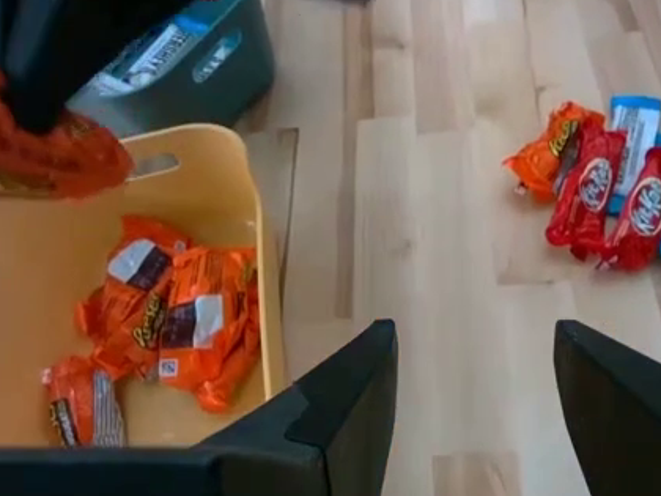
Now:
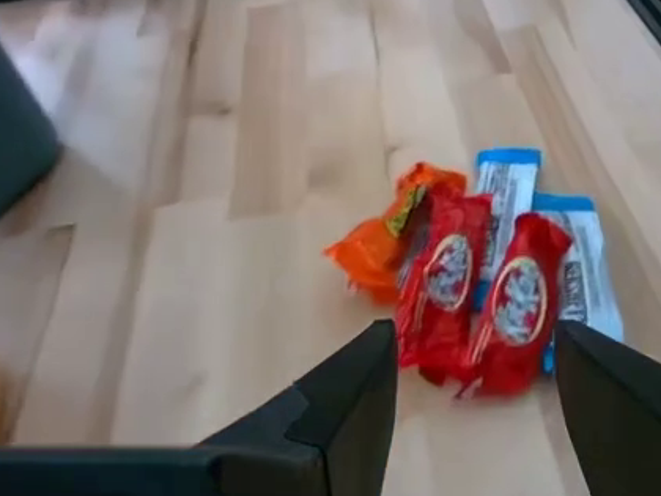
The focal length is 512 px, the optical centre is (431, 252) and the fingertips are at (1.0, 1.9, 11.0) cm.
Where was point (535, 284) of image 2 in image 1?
[660, 196]
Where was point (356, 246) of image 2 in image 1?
[526, 160]
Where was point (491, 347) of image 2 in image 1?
[627, 235]
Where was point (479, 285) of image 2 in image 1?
[612, 197]
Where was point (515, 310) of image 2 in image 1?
[644, 213]
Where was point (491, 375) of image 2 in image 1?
[624, 254]
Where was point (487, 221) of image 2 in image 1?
[622, 150]
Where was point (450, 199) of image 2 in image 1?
[596, 132]
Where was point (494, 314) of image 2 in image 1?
[631, 214]
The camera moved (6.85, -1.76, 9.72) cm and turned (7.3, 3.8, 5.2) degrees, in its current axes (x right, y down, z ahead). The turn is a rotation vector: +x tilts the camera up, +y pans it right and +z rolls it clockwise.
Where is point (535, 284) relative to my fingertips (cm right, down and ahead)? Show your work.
In image 1: (660, 196)
Lens distortion: small
Without the rotation = (660, 196) rotated by (-7.3, -3.8, -5.2) degrees = (616, 244)
Disparity in x = 616 - 535 = 81 px
Pixels from centre = 616 - 431 = 185 px
Depth = (focal length * move right - pixels from centre * move ahead) / disparity = (512 * 6.85 - 185 * 9.72) / 81 = (3507.2 - 1798.2) / 81 = 1709 / 81 = 21.1 cm
Right of the camera = (x - centre x) * depth / focal length = (535 - 431) * 21.1 / 512 = 4.3 cm
Down from the camera = (y - centre y) * depth / focal length = (284 - 252) * 21.1 / 512 = 1.3 cm
Offset = (right, down, depth) - fingertips = (4.3, 1.3, 21.1) - (1.0, 1.9, 11.0) = (3.3, -0.6, 10.1) cm
If I closed now, would that point be between the fingertips? no
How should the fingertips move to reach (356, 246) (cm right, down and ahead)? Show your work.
In image 1: (526, 160)
Lens distortion: small
Without the rotation = (526, 160) rotated by (-7.3, -3.8, -5.2) degrees = (485, 220)
Disparity in x = 485 - 356 = 129 px
Pixels from centre = 485 - 431 = 54 px
Depth = (focal length * move right - pixels from centre * move ahead) / disparity = (512 * 6.85 - 54 * 9.72) / 129 = (3507.2 - 524.88) / 129 = 2982.32 / 129 = 23.1 cm
Right of the camera = (x - centre x) * depth / focal length = (356 - 431) * 23.1 / 512 = -3.4 cm
Down from the camera = (y - centre y) * depth / focal length = (246 - 252) * 23.1 / 512 = -0.3 cm
Offset = (right, down, depth) - fingertips = (-3.4, -0.3, 23.1) - (1.0, 1.9, 11.0) = (-4.4, -2.2, 12.1) cm
If I closed now, would that point be between the fingertips? no
